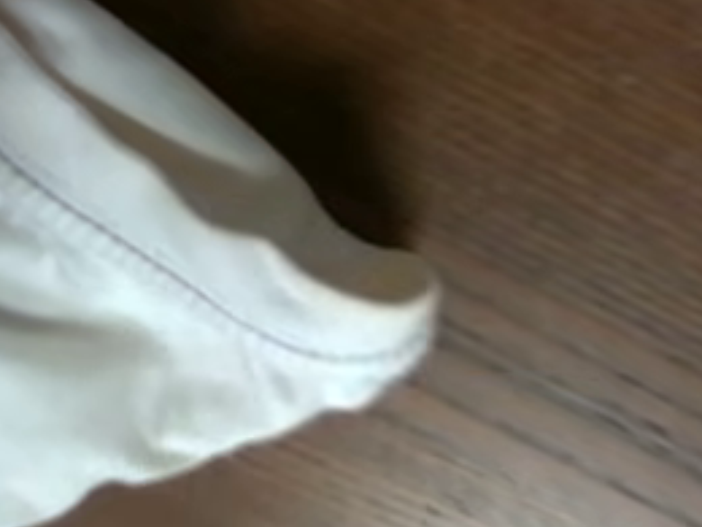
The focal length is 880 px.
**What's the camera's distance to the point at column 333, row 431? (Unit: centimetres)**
17.5 centimetres

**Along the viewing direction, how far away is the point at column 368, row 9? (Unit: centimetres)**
15.2 centimetres

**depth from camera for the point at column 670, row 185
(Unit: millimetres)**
162 millimetres

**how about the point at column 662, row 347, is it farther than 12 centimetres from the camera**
Yep

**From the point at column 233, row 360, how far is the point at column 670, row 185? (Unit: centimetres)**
8.3 centimetres

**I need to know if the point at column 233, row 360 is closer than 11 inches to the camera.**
Yep

